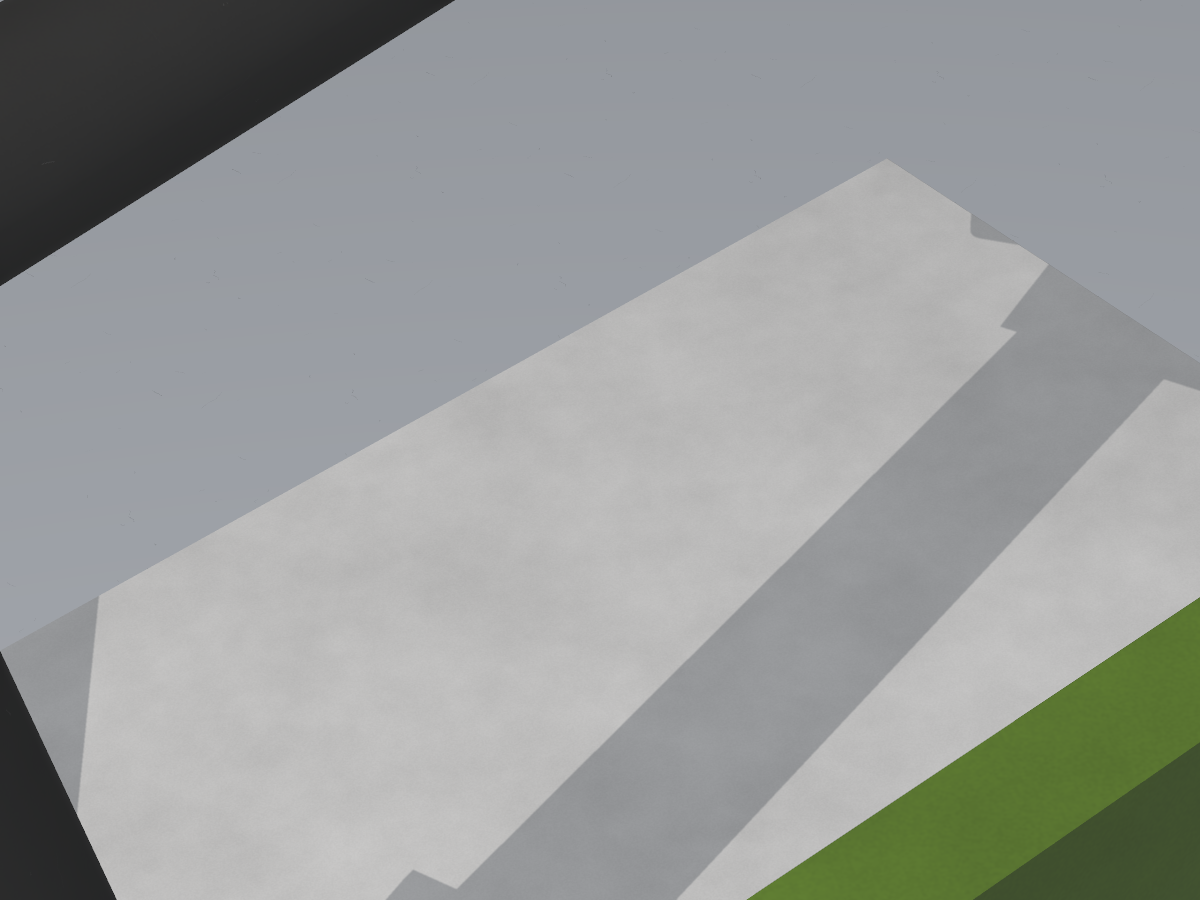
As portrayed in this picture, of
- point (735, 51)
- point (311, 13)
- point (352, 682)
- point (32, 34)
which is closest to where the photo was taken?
point (32, 34)

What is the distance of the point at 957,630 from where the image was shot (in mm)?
1230

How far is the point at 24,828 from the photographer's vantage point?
2.603 ft

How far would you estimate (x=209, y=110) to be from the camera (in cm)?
74.4

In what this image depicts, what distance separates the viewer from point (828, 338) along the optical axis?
1.369m

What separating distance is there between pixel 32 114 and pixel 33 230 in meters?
0.026

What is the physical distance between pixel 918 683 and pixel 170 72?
1.834 feet

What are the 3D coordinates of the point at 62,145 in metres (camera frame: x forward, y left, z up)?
(0.710, 0.123, 0.069)

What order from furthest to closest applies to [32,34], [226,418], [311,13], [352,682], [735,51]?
[735,51] → [226,418] → [352,682] → [311,13] → [32,34]

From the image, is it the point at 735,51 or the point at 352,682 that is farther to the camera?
the point at 735,51

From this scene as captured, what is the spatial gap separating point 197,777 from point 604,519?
0.676 feet

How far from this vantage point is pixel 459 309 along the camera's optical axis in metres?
2.691

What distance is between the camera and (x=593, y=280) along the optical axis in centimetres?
270.5

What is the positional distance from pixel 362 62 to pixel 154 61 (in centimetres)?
227.4

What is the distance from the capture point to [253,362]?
2.661 metres

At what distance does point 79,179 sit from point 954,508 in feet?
2.072

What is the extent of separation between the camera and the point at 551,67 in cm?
294.9

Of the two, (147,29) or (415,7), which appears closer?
(147,29)

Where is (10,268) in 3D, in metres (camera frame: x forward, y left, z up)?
(0.714, 0.135, 0.042)

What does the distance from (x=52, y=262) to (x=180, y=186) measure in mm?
146

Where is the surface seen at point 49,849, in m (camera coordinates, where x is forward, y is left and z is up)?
(0.806, 0.143, -0.103)

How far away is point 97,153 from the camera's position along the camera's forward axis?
2.357ft
